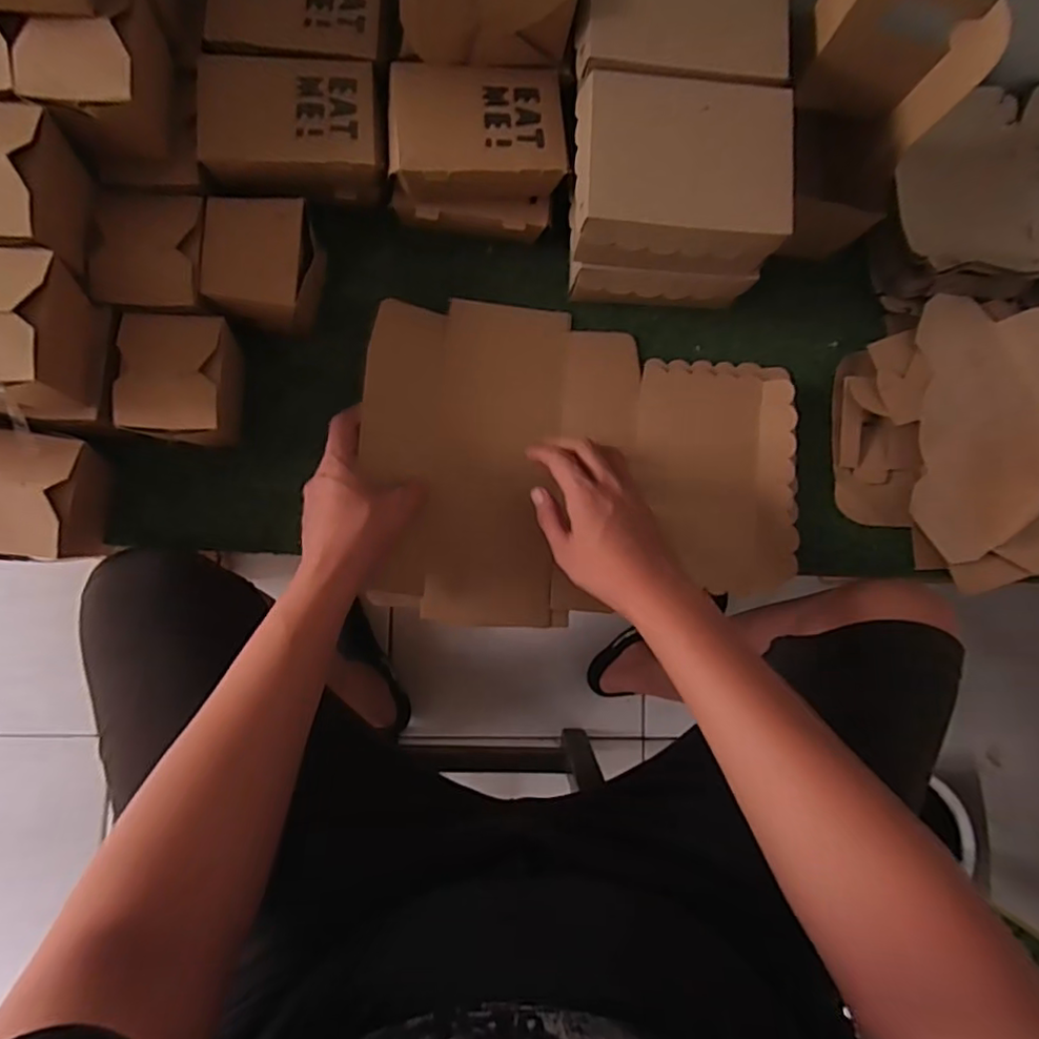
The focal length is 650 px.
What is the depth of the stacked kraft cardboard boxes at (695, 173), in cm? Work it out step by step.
Edge pixels: (681, 78), (681, 304)
Actual span ~ 20.1 cm
Apparent span = 304 - 78 = 226 px
Distance = focal length * actual span / apparent span = 650 * 20.1 / 226 = 57.8 cm
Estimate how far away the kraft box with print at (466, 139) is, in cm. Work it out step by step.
Edge pixels: (389, 135), (565, 135)
Actual span ~ 15.7 cm
Apparent span = 565 - 389 = 176 px
Distance = focal length * actual span / apparent span = 650 * 15.7 / 176 = 58.0 cm
